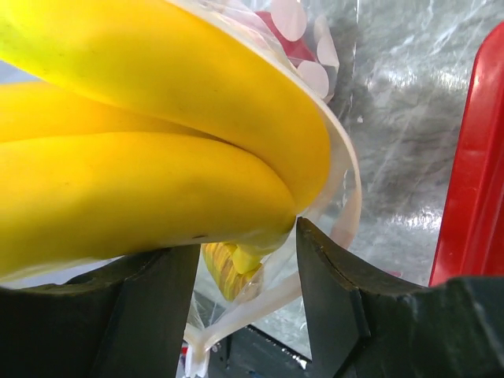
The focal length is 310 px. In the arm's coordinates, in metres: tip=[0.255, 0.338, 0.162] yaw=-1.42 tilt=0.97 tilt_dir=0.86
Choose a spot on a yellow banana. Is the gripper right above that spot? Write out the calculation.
Yellow banana: at (144, 57)
Where the gripper would land: (377, 184)
Gap right in the image ≈ 0.027 m (measured parallel to the ground, though from here the point appears left of the landing spot)
Gap up in the image ≈ 0.064 m
Image right, in the arm's axes = (cos(yaw), sin(yaw)) = (cos(-1.42), sin(-1.42)) = (0.150, -0.989)
Image up, in the arm's axes = (-sin(yaw), cos(yaw)) = (0.989, 0.150)
Move = gap right × image right + gap up × image up = 0.027 × (0.150, -0.989) + 0.064 × (0.989, 0.150) = (0.067, -0.017) m
Target = tip + move = (0.255, 0.338) + (0.067, -0.017) = (0.322, 0.321) m
Length of the move = √(0.067² + (-0.017)²) = 0.069 m
Lined up (within 0.02 m)? 0.069 ≥ 0.02, so no
